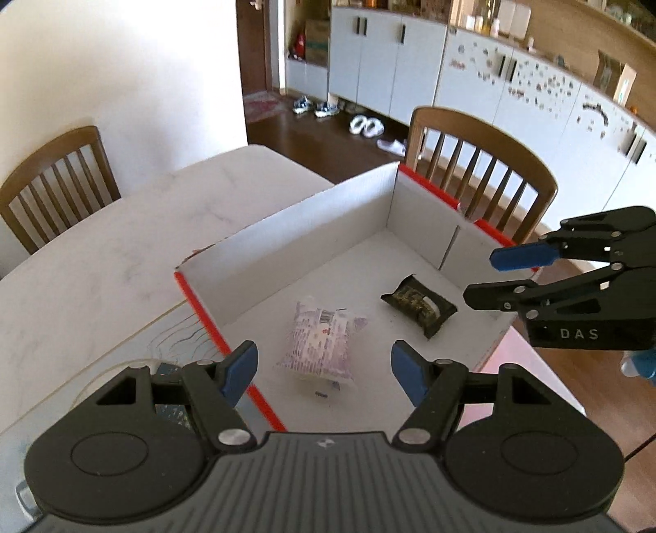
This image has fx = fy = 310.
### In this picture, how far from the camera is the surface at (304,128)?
86.4 inches

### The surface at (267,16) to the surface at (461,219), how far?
117.4 inches

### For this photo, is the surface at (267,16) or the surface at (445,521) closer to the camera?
the surface at (445,521)

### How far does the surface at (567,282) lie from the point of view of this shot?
4.9 inches

